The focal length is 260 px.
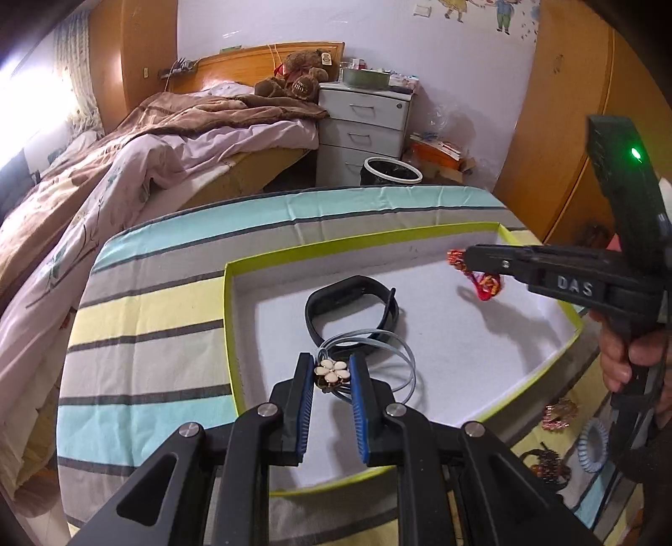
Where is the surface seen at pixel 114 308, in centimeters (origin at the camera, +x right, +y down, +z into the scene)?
(-20.0, 1.3, 17.3)

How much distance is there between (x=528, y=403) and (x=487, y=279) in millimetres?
105

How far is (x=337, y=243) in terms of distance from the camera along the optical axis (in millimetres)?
195

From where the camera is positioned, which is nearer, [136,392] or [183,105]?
[136,392]

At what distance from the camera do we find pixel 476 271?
0.184m

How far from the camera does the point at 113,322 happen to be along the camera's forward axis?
0.163 m

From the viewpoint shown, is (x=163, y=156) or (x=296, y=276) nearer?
(x=296, y=276)

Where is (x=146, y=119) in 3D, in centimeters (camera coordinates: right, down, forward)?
(-121.0, -113.2, 104.1)

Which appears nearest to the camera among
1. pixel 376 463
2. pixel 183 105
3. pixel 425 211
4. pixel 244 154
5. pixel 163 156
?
pixel 376 463

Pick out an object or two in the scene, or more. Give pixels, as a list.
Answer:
- flower necklace [332, 372]

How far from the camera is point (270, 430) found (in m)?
0.069

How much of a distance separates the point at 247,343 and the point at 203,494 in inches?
4.81

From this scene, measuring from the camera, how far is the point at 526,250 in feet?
0.435

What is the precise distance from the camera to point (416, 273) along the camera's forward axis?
21.8 centimetres

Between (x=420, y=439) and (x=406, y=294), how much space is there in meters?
0.151

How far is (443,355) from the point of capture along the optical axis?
16.9 centimetres

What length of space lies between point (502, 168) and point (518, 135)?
0.891 ft

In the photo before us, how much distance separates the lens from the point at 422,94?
3.399ft
